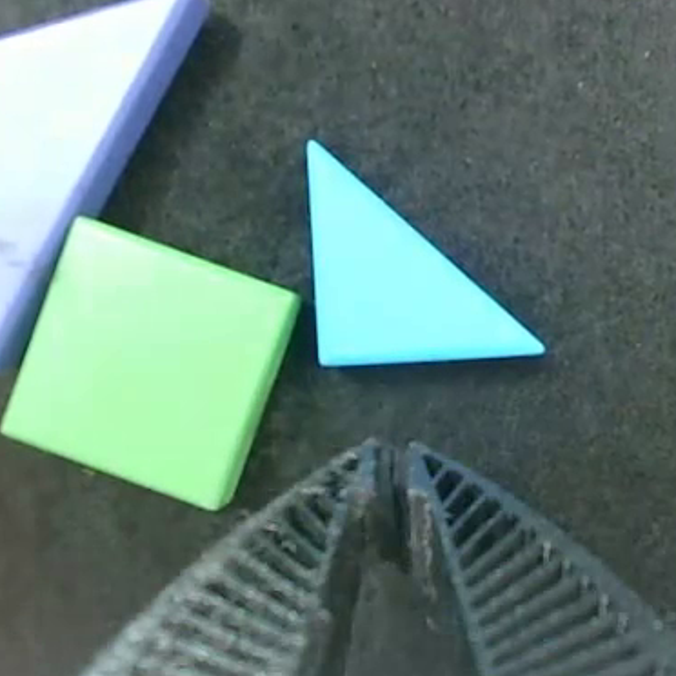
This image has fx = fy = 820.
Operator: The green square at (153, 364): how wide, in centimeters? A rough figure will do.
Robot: Somewhere near 4 cm.
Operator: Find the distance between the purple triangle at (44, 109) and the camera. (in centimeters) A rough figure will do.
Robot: Its depth is about 13 cm.
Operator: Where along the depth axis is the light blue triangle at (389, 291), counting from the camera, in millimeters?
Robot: That's 128 mm.
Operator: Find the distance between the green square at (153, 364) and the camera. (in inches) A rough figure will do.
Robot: Its depth is about 5 in.
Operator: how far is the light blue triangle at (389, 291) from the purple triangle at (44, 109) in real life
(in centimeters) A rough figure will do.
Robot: Estimated: 6 cm.
